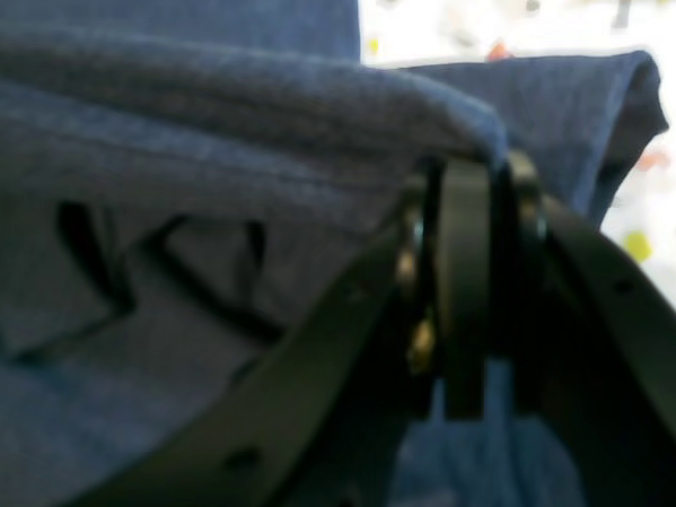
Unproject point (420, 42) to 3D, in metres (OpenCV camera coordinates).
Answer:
(0.030, -0.077, 0.221)

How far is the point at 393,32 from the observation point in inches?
8.79

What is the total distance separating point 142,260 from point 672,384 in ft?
0.56

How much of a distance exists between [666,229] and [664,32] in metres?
0.07

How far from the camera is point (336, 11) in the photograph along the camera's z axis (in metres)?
0.23

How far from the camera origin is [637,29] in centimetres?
20.8

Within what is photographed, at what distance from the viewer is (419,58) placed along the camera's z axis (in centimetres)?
22.1

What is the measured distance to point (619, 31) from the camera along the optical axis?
0.21m

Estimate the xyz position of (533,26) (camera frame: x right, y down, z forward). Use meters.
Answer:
(0.071, -0.084, 0.215)

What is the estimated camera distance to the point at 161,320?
0.670 feet

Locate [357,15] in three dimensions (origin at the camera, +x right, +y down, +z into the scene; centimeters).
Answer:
(0.7, -8.7, 22.5)

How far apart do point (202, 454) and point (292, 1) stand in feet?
0.65

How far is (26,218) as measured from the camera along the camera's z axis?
0.21 metres

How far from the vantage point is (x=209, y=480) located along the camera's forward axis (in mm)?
60

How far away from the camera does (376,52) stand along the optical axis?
224mm
